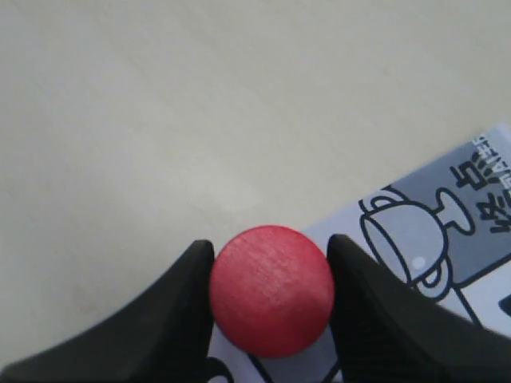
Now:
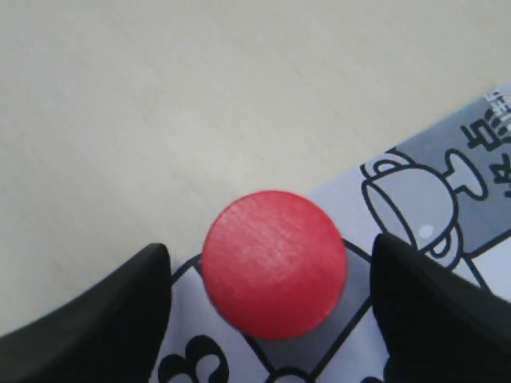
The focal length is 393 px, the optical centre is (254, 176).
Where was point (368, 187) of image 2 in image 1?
[366, 220]
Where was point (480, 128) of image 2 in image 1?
[467, 169]
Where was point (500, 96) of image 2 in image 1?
[485, 141]
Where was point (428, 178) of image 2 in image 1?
[420, 214]
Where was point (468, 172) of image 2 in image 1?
[457, 209]
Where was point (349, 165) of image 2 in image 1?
[348, 200]
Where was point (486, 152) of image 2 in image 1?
[473, 191]
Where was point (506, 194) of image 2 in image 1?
[492, 230]
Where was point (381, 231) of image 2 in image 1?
[377, 262]
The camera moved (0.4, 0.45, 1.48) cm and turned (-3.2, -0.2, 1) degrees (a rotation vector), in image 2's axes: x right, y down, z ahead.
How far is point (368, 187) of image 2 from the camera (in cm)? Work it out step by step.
In image 1: (366, 220)
Lens distortion: small
With the camera's turn undone = (366, 220) rotated by (3.2, 0.2, -1) degrees = (368, 196)
Disparity in y = 196 - 187 = 9 px, too small to triangulate
Depth by eye ~ 15.2 cm
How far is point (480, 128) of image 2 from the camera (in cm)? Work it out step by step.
In image 1: (467, 169)
Lens distortion: small
With the camera's turn undone = (467, 169) rotated by (3.2, 0.2, -1) degrees = (469, 143)
Disparity in y = 143 - 128 = 15 px
Pixels from centre = 143 - 176 = -33 px
Depth = (focal length * move down - pixels from centre * move ahead) / disparity = (393 * 0.45 - (-33) * 1.48) / 15 = (176.85 - (-48.84)) / 15 = 225.69 / 15 = 15.0 cm
